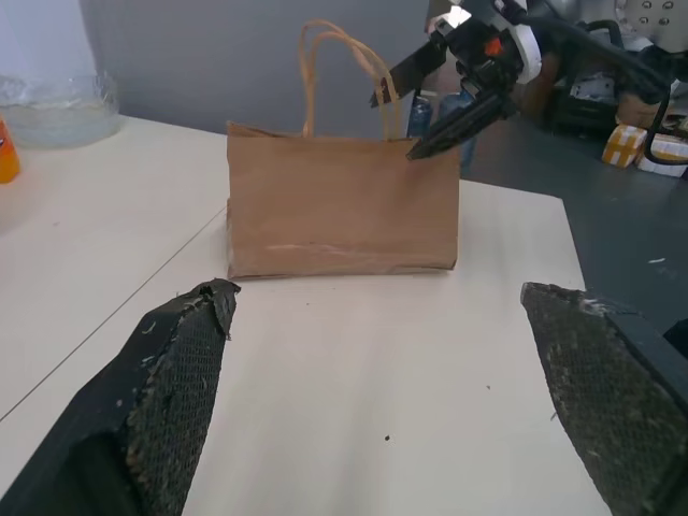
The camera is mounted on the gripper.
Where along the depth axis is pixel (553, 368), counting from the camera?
Around 8.8 centimetres.
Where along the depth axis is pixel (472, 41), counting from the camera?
Around 28.7 centimetres.
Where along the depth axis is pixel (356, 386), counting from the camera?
Around 29.4 centimetres.
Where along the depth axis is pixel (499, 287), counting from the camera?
Around 38.8 centimetres.
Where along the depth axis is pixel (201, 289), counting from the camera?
Around 9.4 centimetres.
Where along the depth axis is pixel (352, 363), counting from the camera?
Around 31.0 centimetres.
